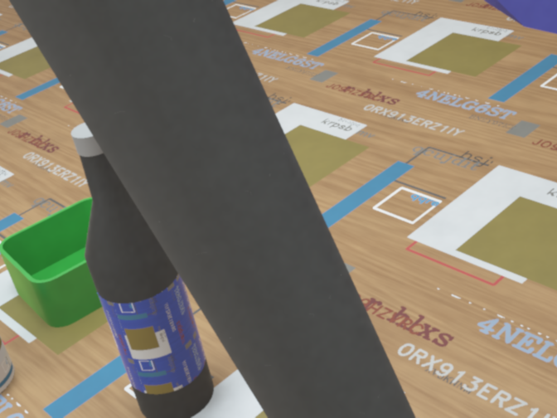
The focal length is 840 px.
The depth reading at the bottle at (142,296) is 73.1 centimeters.
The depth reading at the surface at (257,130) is 25.5 centimeters.
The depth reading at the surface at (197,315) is 94.5 centimeters.
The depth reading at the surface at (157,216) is 26.2 centimeters.
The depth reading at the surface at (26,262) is 105.3 centimeters.
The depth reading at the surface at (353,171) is 114.9 centimeters.
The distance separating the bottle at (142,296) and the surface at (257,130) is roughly 49.9 centimeters.
